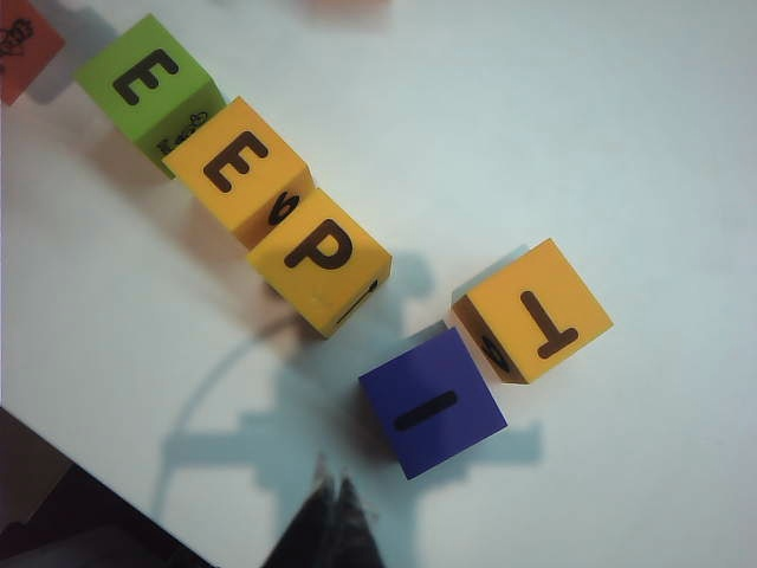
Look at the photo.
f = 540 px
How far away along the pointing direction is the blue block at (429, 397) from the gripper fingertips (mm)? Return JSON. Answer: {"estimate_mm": 119}
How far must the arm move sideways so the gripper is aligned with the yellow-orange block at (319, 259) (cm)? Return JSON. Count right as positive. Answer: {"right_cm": -2.5}
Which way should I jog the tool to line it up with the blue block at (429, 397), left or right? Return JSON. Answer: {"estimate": "right"}
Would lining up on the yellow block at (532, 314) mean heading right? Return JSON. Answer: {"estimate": true}
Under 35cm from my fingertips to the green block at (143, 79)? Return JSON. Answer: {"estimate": true}
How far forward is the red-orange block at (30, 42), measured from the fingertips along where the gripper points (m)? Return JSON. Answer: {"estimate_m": 0.259}
